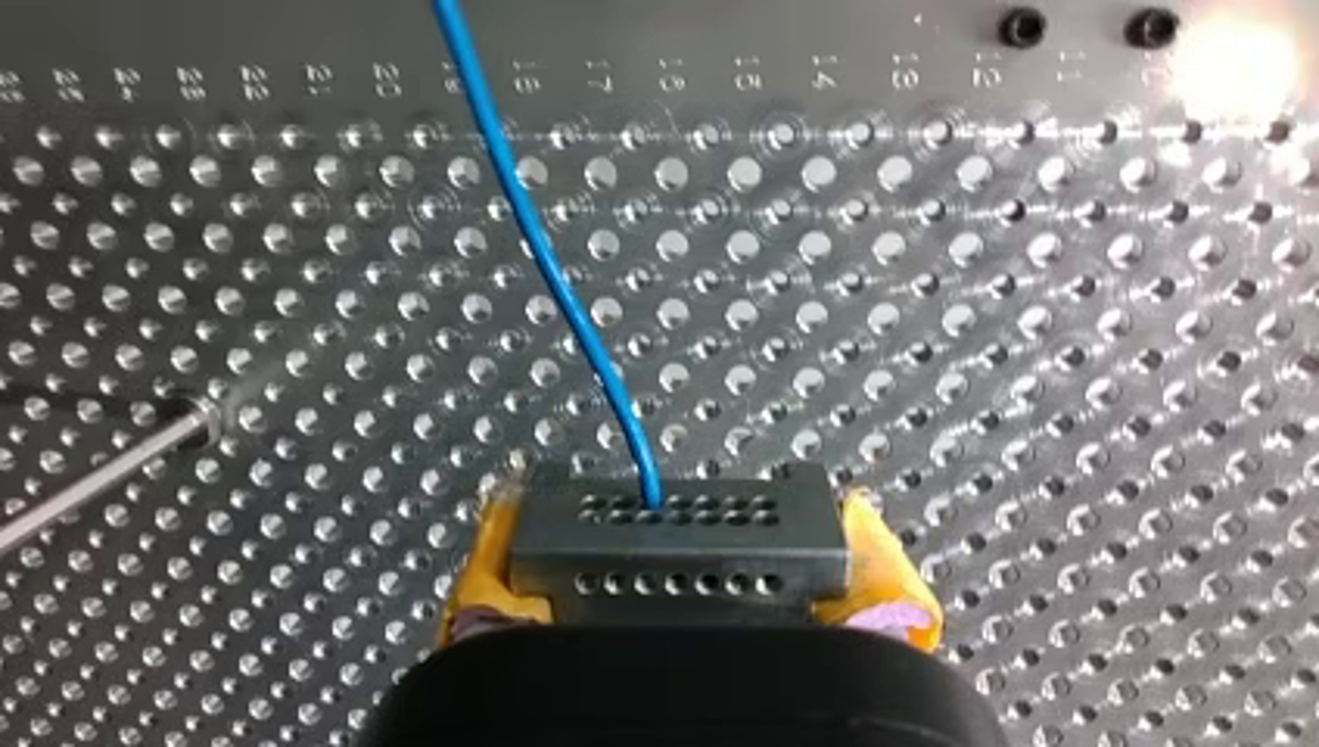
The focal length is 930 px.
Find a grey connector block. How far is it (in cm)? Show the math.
Pixel: (685, 568)
Edge pixels: (508, 544), (844, 544)
Span in the image = 844 − 508 = 336 px
True span ≈ 4.4 cm
Depth = focal length × true span ÷ span in the image = 930 × 4.4 ÷ 336 = 12.2 cm
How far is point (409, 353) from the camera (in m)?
0.29
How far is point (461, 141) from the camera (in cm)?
26.4
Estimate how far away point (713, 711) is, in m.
0.08
